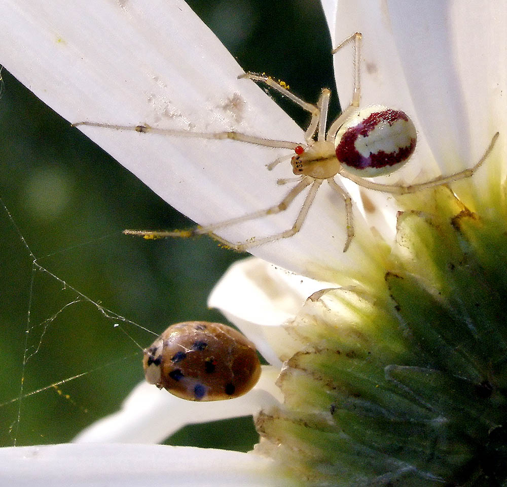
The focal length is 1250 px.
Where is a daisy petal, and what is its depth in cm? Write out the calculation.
Pixel: (174, 413)
Edges: (74, 439), (279, 392)
Size in the image = sqrt((279 - 74)**2 + (439 - 392)**2) = 210 px
Physical size ~ 1.3 cm
Distance from the camera = focal length * physical size / size in the image = 1250 * 1.3 / 210 = 7.7 cm
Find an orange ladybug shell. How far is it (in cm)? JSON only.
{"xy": [202, 362], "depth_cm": 6.5}
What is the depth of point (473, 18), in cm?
6.3
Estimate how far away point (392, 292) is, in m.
0.065
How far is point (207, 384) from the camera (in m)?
0.065
